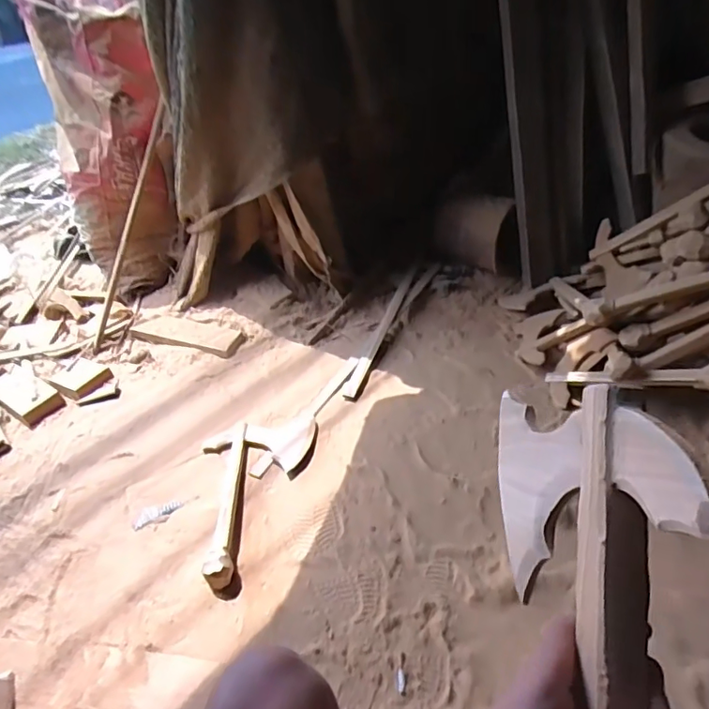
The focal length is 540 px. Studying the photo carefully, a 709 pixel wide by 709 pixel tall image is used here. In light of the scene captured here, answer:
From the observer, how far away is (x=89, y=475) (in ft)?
3.652

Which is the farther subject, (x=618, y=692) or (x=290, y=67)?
(x=290, y=67)

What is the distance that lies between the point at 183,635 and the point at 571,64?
5.026 ft

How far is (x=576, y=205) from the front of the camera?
62.09 inches

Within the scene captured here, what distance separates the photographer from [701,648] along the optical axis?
0.847 m

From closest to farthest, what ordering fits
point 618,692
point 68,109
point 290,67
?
point 618,692 < point 290,67 < point 68,109

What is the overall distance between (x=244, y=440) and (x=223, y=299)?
0.564 metres

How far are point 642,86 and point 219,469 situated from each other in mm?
1333

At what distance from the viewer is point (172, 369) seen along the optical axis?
1364mm

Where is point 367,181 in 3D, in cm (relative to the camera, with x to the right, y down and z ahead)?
(3.3, -47.1, 148.2)

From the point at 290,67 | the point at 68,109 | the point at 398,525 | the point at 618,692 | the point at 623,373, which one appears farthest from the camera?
the point at 68,109

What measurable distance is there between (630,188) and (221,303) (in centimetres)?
114.9

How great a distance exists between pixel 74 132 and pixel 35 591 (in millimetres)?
1116

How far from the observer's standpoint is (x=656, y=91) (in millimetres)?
1341

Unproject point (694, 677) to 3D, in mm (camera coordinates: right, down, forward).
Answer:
(503, 480, 805)

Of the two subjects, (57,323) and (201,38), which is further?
(57,323)

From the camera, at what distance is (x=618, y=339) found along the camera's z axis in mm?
1200

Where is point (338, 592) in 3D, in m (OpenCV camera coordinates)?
(-0.029, 0.409, 0.908)

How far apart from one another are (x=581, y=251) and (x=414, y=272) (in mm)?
491

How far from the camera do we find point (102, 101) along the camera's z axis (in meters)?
1.333

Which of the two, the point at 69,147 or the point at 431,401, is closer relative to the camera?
the point at 431,401

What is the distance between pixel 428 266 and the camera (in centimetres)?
164.9

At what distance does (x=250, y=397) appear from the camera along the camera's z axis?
4.148ft
